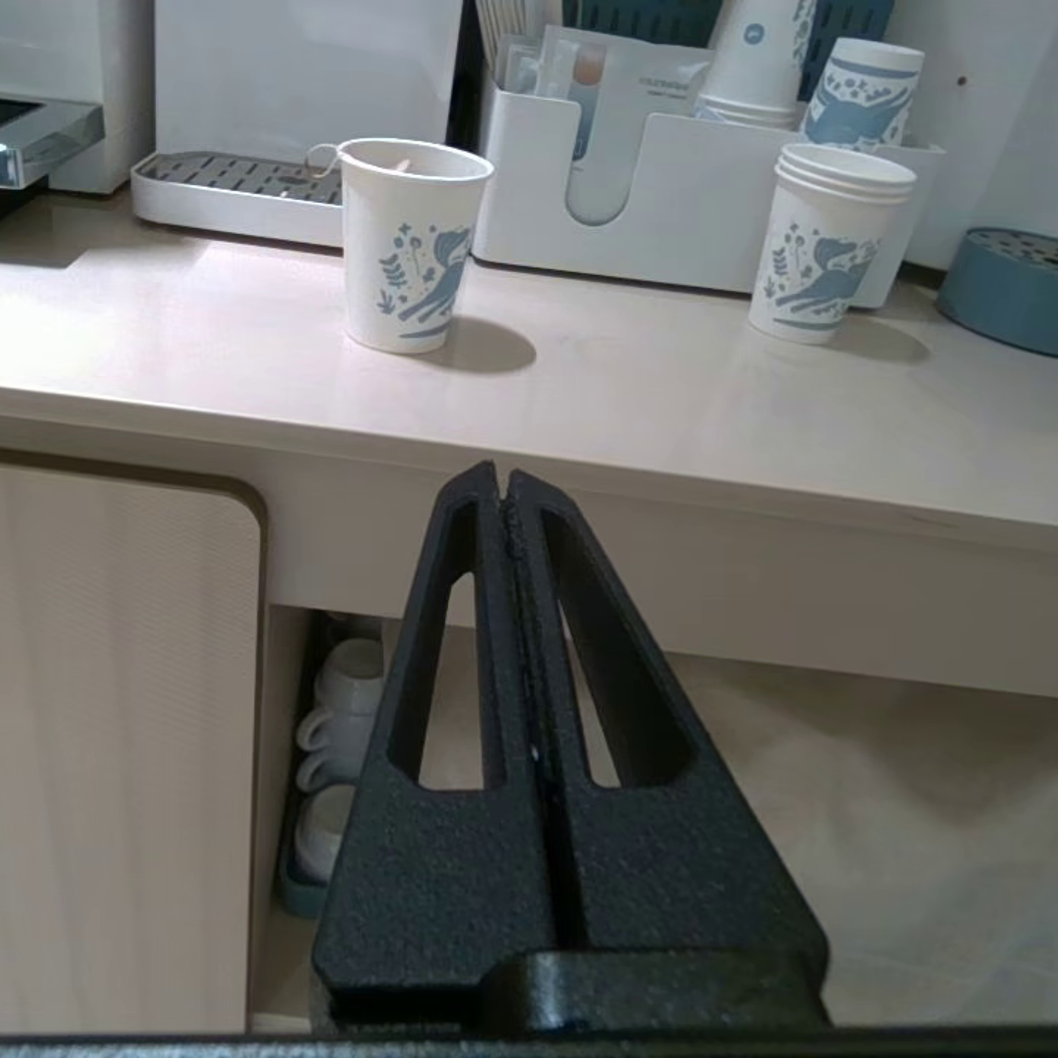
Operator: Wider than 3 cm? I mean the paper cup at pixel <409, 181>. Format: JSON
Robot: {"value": true}
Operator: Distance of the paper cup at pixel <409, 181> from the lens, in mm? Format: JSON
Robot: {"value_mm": 428}
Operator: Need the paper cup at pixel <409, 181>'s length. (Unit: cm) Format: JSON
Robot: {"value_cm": 10.8}
